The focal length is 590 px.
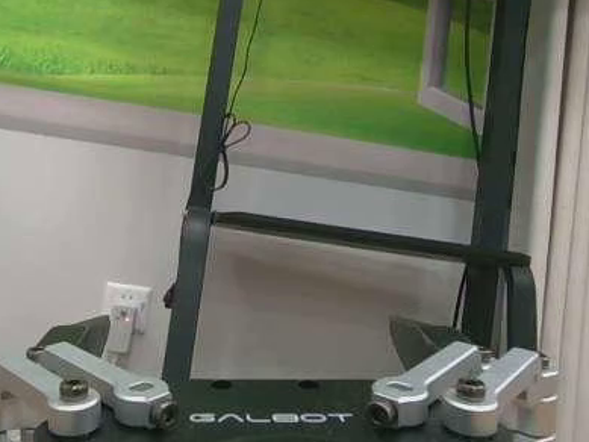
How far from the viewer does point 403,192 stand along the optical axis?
47.69 inches

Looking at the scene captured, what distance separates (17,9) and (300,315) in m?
0.796

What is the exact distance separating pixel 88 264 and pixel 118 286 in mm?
71

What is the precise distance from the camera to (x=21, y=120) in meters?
1.047

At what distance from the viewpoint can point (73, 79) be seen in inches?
42.05

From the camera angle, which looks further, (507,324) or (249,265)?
(249,265)

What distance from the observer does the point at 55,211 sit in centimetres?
106.1

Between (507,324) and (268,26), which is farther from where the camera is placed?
(268,26)

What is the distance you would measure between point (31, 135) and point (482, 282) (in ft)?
2.820

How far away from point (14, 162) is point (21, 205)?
0.081 m

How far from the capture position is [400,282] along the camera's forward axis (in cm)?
120.8

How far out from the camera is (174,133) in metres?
1.111

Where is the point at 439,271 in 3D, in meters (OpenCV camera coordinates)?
(0.283, 0.099, 1.223)

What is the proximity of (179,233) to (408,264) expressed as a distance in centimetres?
45.3

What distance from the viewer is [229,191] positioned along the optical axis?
1.136 metres

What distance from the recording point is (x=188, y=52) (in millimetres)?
1117

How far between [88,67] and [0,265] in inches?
15.99

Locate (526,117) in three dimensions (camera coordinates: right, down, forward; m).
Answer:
(0.434, -0.198, 1.171)

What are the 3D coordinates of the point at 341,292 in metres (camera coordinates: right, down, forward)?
(0.087, 0.139, 1.181)

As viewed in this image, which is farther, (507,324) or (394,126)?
(394,126)

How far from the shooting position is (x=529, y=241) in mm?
1116
